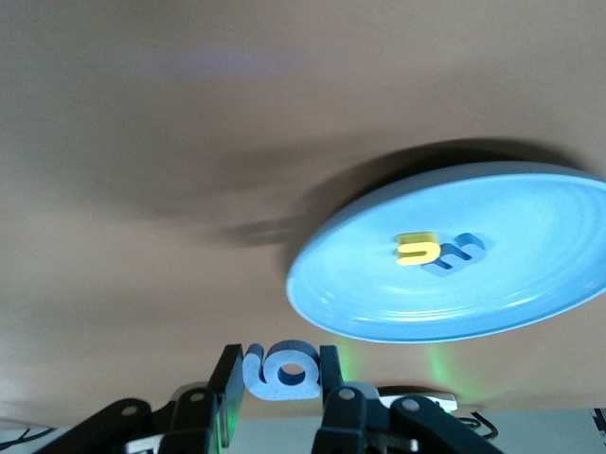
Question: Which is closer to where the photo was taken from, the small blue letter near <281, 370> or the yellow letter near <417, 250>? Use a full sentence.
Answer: In the comparison between the small blue letter near <281, 370> and the yellow letter near <417, 250>, the closer to the camera is the small blue letter.

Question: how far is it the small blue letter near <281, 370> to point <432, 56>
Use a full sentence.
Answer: The estimated distance from point <432, 56> to the small blue letter near <281, 370> is 136 mm.

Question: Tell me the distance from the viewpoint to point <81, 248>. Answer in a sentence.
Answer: The distance between the camera and point <81, 248> comes out to 231 mm.

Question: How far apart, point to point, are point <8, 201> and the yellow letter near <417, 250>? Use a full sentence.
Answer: The Euclidean distance from point <8, 201> to the yellow letter near <417, 250> measures 226 mm.

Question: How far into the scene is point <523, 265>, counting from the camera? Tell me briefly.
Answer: Point <523, 265> lies at roughly 239 mm from the camera.

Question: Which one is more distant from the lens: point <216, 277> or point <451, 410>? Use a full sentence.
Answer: Of point <216, 277> and point <451, 410>, the one sitting further away is point <451, 410>.

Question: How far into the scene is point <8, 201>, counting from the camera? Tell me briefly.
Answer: From the lens, point <8, 201> is about 194 mm away.

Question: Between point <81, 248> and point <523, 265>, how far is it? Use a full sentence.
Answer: Taking depth into account, point <523, 265> and point <81, 248> are 286 mm apart.

